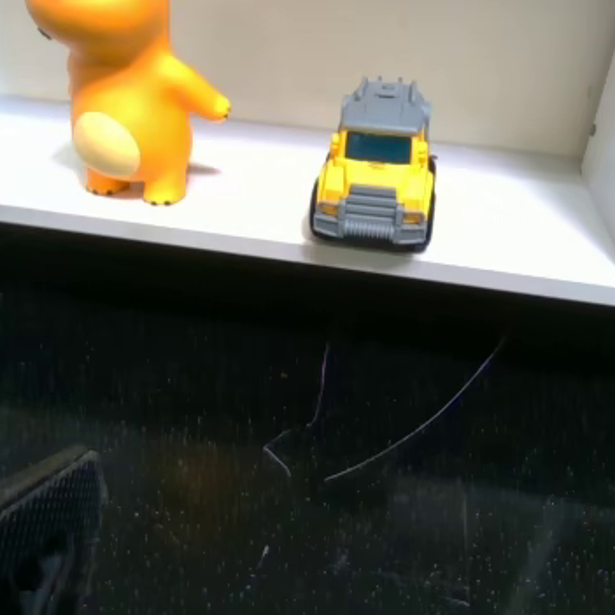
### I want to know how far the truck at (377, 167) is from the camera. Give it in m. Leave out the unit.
0.276

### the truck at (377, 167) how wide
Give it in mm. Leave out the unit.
54

